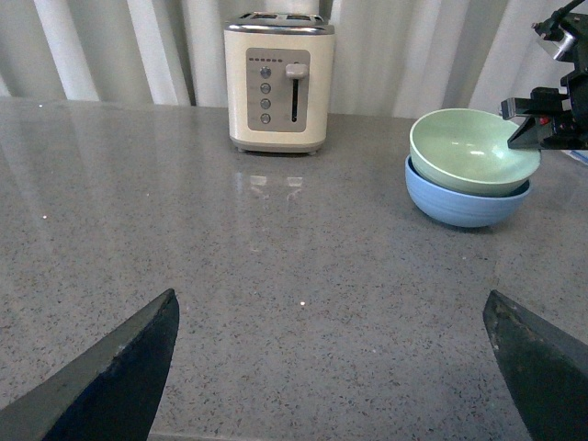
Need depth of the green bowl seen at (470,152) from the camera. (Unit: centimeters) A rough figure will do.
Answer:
45 centimeters
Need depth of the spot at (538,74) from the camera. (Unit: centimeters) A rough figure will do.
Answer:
72 centimeters
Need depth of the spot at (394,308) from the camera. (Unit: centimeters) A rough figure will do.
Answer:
31 centimeters
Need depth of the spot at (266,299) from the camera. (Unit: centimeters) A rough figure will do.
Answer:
31 centimeters
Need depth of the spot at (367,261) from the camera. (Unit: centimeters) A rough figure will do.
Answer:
36 centimeters
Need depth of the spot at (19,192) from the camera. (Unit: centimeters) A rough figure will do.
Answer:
45 centimeters
